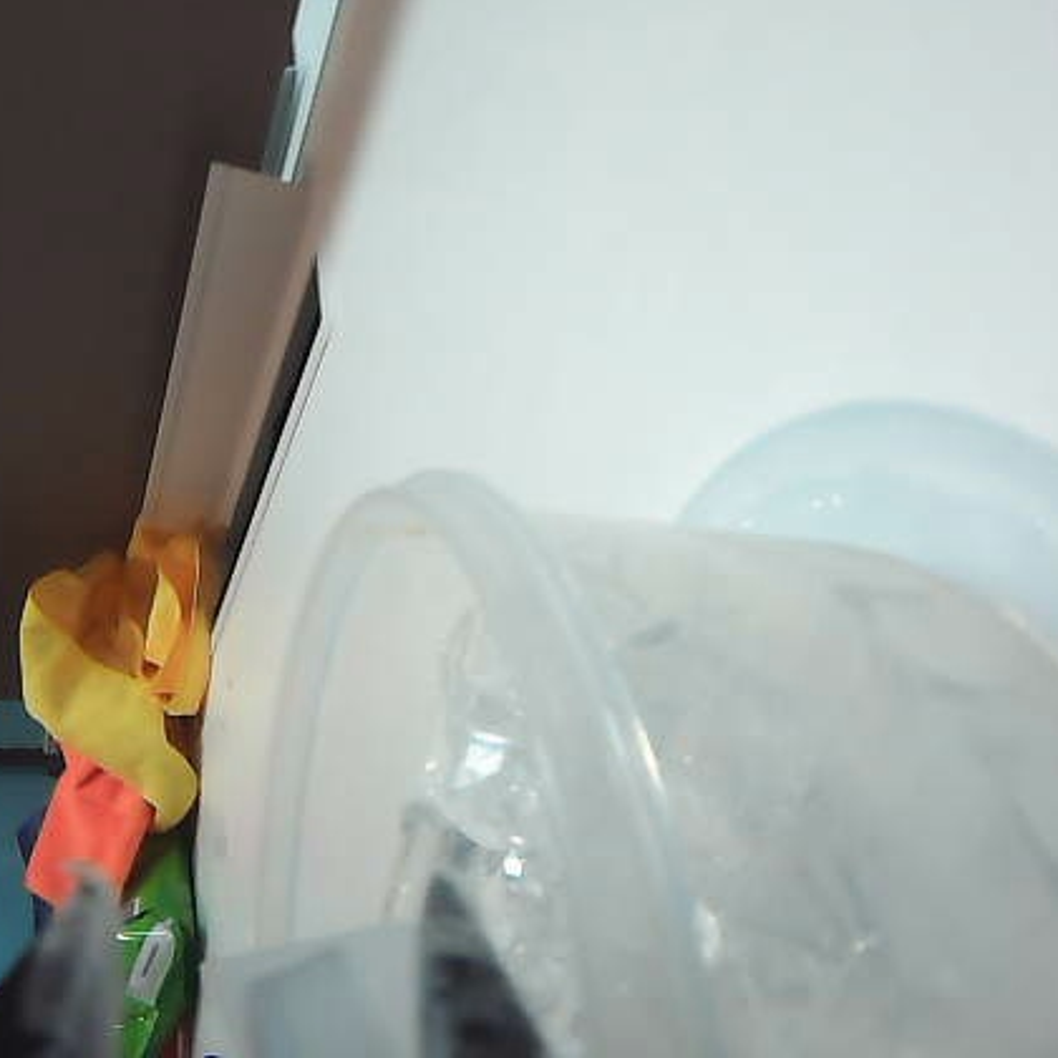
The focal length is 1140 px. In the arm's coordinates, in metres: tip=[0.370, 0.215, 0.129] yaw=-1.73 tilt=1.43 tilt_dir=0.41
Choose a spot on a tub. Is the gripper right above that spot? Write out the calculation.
Tub: at (618, 731)
Spot straight below the gripper: (828, 920)
Gap right in the image ≈ 0.011 m (measured parallel to the ground, though from here the point appears left of the landing spot)
Gap up in the image ≈ 0.013 m
Image right, in the arm's axes = (cos(yaw), sin(yaw)) = (cos(-1.73), sin(-1.73)) = (-0.159, -0.987)
Image up, in the arm's axes = (-sin(yaw), cos(yaw)) = (0.987, -0.159)
Move = gap right * image right + gap up * image up = 0.011 * (-0.159, -0.987) + 0.013 * (0.987, -0.159) = (0.011, -0.013) m
New position = tip + move = (0.370, 0.215) + (0.011, -0.013) = (0.381, 0.202) m
Distance to move = sqrt(0.011^2 + (-0.013)^2) = 0.017 m
Lined up (within 0.02 m)? 0.017 < 0.02, so yes
